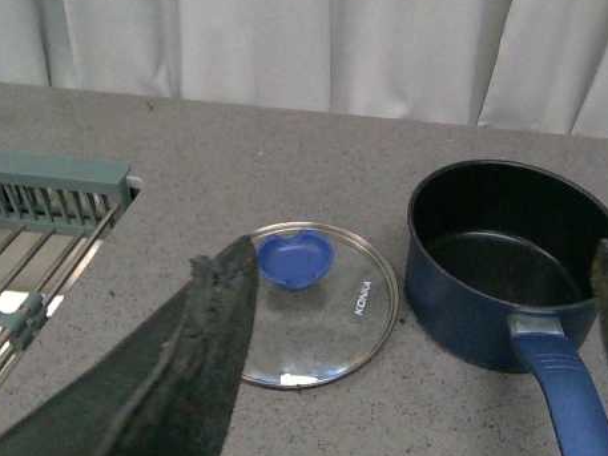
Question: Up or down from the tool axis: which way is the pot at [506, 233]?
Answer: down

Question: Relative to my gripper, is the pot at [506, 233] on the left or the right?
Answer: right

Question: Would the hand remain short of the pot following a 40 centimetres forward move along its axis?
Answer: nope

